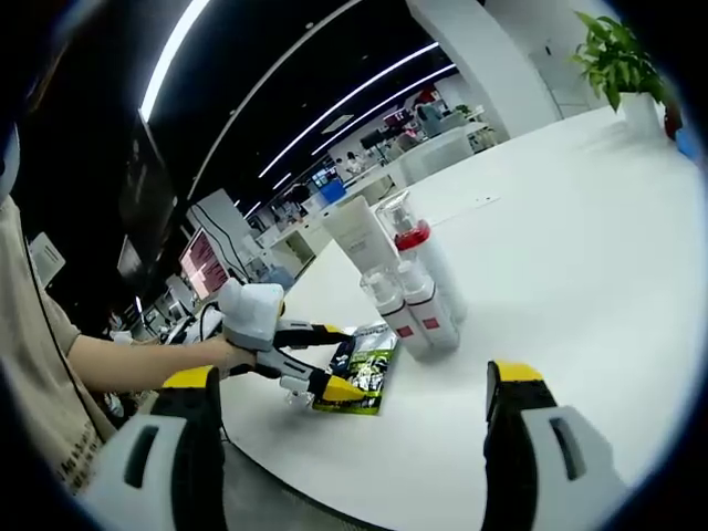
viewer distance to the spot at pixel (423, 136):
3.83 meters
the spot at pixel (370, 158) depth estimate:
5.03 meters
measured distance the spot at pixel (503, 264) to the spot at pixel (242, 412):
0.52 meters
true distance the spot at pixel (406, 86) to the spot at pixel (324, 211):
4.10 meters
